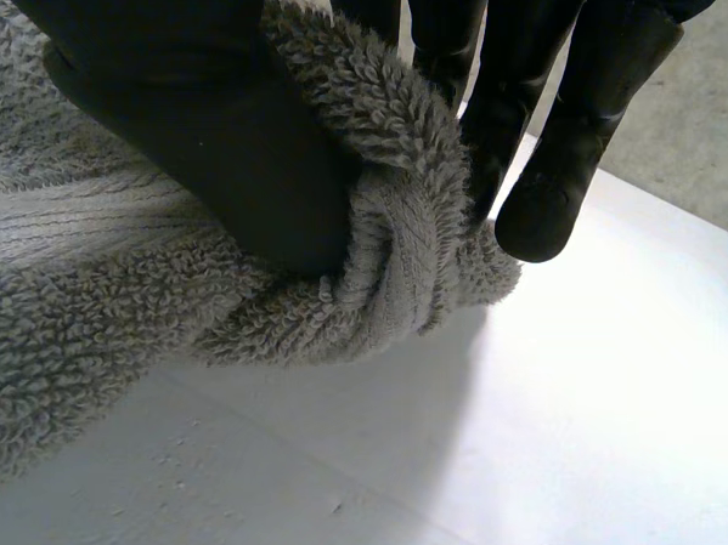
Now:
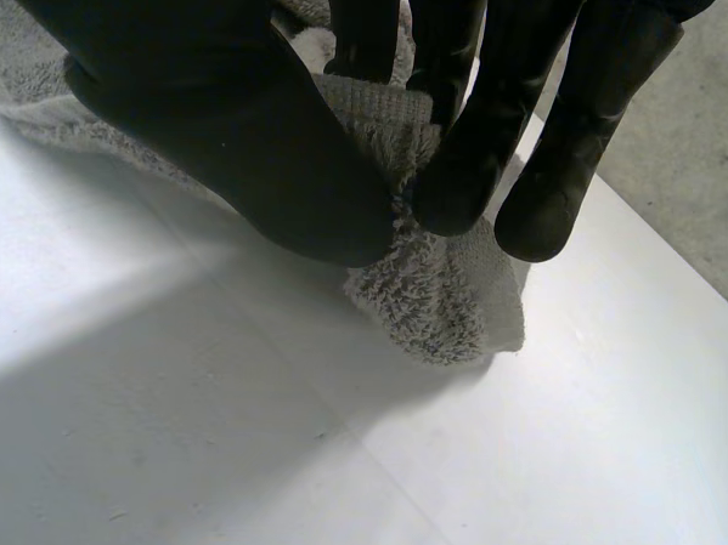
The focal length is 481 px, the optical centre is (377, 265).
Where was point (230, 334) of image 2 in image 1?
[192, 426]
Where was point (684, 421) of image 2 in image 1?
[705, 343]
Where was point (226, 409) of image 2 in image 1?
[213, 520]
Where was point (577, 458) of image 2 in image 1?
[622, 421]
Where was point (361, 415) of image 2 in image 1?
[377, 465]
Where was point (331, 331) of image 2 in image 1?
[312, 381]
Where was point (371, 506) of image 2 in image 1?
out of view
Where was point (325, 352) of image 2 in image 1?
[312, 407]
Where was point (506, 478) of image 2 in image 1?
[559, 474]
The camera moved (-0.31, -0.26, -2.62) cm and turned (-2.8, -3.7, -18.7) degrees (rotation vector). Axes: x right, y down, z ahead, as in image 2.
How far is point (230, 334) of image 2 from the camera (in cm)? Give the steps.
In image 1: (192, 426)
Lens distortion: small
With the camera's turn undone = (192, 426) rotated by (2.8, 3.7, 18.7) degrees = (192, 337)
Parallax in x = 192 - 230 = -38 px
Pixels from centre = 192 - 377 = -185 px
Depth = (focal length * move right - pixels from centre * move ahead) / parallax = (481 * (-0.31) - (-185) * (-2.62)) / (-38) = (-149.11 - 484.7) / (-38) = -633.81 / (-38) = 16.7 cm
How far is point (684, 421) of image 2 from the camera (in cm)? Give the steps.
In image 1: (705, 343)
Lens distortion: small
With the camera's turn undone = (705, 343) rotated by (2.8, 3.7, 18.7) degrees = (707, 432)
Parallax in x = 707 - 684 = 23 px
Pixels from centre = 707 - 377 = 330 px
Depth = (focal length * move right - pixels from centre * move ahead) / parallax = (481 * (-0.31) - 330 * (-2.62)) / 23 = (-149.11 - (-864.6)) / 23 = 715.49 / 23 = 31.1 cm
